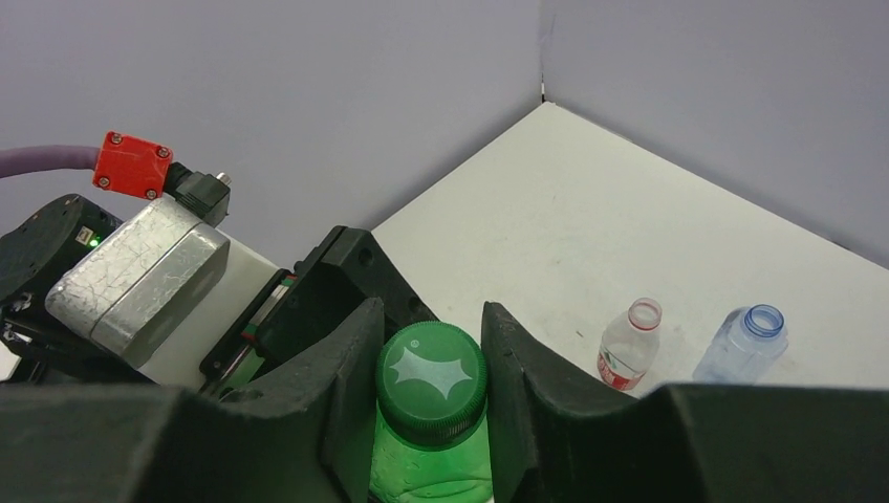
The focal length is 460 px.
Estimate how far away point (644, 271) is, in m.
0.671
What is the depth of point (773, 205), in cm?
68.3
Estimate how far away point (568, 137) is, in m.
0.862
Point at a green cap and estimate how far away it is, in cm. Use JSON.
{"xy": [430, 364], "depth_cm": 12.5}
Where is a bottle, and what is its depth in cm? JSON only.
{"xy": [631, 337], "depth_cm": 47.9}
